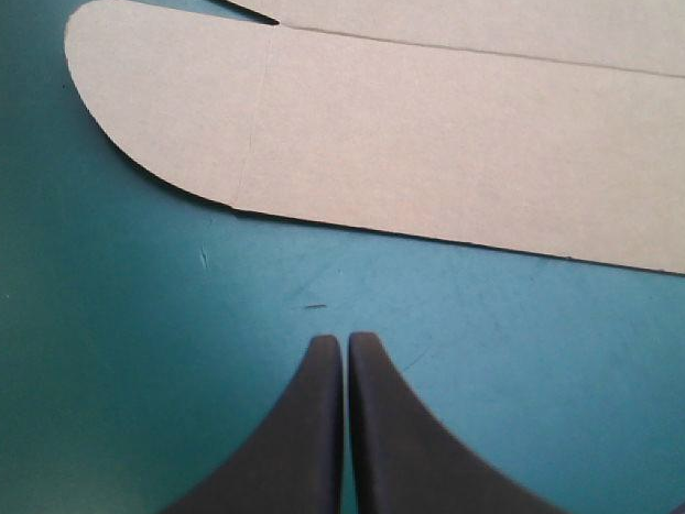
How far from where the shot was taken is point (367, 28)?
268 millimetres

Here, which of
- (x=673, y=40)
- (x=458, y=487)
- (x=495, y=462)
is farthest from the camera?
(x=673, y=40)

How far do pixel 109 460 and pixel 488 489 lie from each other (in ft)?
0.592

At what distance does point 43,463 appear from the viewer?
0.204m

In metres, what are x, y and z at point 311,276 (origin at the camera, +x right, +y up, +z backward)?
(-0.013, -0.008, -0.228)

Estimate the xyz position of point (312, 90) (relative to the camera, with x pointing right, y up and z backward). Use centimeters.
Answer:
(-1.4, 7.9, -25.6)

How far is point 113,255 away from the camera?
0.229 meters

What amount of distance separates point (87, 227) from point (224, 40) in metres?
0.111

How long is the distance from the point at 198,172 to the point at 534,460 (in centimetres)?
18.0

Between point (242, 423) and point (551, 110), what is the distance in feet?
0.640

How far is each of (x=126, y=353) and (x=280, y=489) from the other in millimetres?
170

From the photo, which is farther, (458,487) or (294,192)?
(294,192)

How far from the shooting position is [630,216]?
0.790 ft

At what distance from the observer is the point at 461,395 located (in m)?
0.216

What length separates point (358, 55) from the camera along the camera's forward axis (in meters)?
0.263

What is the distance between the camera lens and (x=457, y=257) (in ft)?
0.763

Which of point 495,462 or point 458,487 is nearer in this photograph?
point 458,487

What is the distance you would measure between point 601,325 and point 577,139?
0.086 meters

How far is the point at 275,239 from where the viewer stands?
23.3 cm

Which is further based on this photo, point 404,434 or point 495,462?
point 495,462

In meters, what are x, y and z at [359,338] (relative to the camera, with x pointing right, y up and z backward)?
(0.004, -0.017, -0.113)

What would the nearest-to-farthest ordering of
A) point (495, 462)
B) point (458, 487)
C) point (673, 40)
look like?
point (458, 487), point (495, 462), point (673, 40)

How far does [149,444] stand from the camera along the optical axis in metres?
0.207
